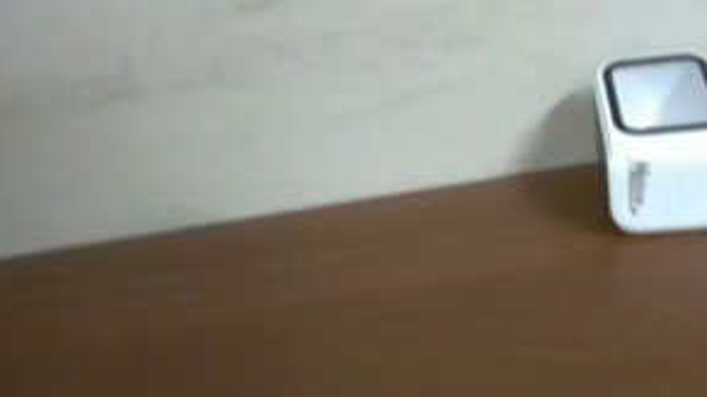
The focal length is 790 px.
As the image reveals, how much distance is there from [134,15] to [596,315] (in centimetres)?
38.9

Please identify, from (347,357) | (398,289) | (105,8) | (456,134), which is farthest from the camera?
(456,134)

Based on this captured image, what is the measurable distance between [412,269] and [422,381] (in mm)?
118

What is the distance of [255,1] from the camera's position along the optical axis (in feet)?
1.915

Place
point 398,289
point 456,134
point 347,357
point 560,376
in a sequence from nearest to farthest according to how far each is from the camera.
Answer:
point 560,376
point 347,357
point 398,289
point 456,134

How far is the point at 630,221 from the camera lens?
51.5 cm

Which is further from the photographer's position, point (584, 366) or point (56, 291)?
point (56, 291)

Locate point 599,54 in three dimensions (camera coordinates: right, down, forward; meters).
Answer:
(0.192, -0.112, 0.604)

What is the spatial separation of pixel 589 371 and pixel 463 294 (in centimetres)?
10.8

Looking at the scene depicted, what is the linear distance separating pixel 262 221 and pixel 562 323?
11.07 inches

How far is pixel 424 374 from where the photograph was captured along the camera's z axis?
423 millimetres

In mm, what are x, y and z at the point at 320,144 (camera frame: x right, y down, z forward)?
(-25, -43, 630)

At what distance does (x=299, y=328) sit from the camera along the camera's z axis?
19.22 inches

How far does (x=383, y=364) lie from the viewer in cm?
43.9

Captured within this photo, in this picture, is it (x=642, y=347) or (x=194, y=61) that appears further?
(x=194, y=61)

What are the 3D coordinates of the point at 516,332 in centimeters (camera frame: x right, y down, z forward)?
(9.3, 7.6, 44.3)

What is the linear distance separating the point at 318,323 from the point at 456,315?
8.6 cm

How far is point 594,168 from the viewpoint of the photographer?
0.625 metres

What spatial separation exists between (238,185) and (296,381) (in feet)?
0.790

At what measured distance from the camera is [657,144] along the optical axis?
49.9 cm

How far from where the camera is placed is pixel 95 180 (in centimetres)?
63.9

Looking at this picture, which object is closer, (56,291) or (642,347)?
(642,347)

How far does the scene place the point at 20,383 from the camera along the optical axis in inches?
19.15
